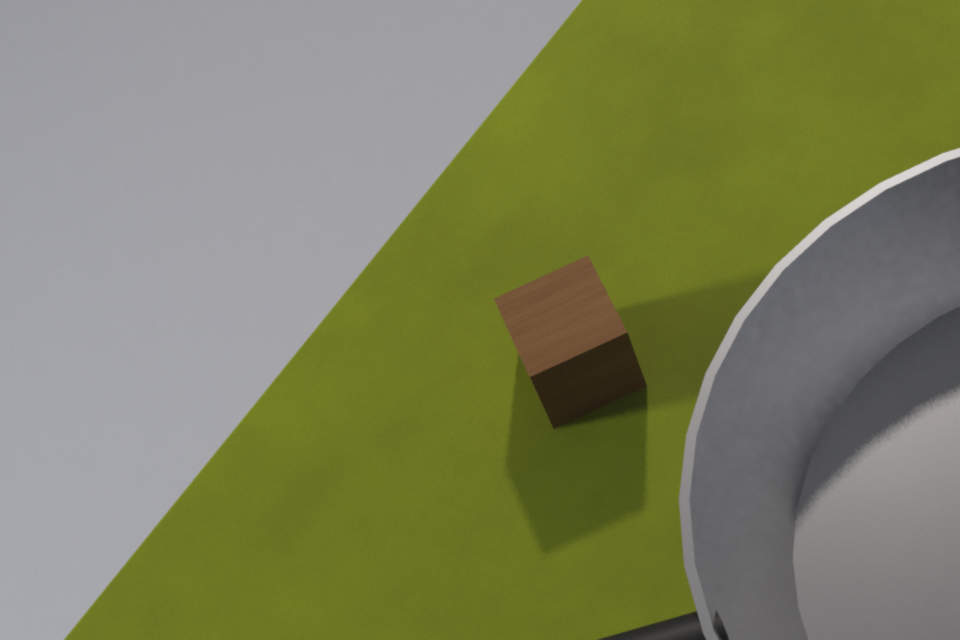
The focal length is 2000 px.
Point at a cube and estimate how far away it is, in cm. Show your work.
Position in the image: (571, 341)
Edges: (542, 276), (602, 406)
Apparent size = sqrt((602 - 542)^2 + (406 - 276)^2) = 143 px
Real size ≈ 4.6 cm
Depth = focal length * real size / apparent size = 2000 * 4.6 / 143 = 64.3 cm
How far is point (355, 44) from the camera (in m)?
1.759
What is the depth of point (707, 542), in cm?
56.3
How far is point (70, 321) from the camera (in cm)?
167.2
